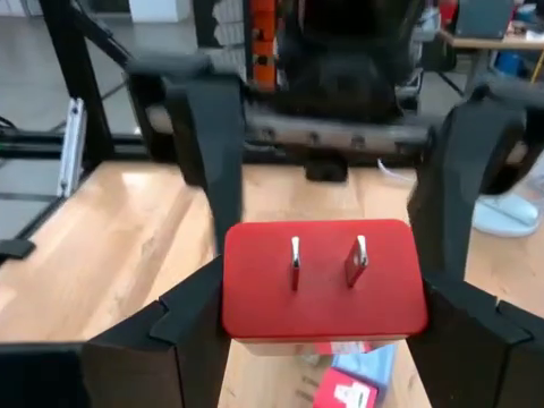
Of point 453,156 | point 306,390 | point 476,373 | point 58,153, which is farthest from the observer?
point 58,153

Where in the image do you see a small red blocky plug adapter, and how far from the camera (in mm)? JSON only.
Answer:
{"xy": [323, 281], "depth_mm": 76}

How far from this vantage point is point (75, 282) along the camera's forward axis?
15.19 inches

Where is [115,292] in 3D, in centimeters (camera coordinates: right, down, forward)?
(-15.9, 9.0, 37.3)

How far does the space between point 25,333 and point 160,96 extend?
30.0 centimetres

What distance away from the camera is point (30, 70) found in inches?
137.20

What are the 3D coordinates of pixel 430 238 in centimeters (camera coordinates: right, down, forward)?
(5.2, 1.1, 11.9)

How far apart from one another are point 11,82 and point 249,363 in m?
3.901

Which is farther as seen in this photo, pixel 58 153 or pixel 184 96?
pixel 58 153

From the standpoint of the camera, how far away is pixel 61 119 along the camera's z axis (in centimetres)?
260.6

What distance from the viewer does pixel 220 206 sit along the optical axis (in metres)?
0.119

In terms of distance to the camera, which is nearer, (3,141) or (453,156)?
(453,156)

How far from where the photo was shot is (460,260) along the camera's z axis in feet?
0.356

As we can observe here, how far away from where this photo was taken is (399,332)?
0.239 ft

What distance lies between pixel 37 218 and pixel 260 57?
7.825 feet

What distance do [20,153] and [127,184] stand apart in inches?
9.10

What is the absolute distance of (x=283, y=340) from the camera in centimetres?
7.5

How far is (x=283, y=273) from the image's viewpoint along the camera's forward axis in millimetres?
78
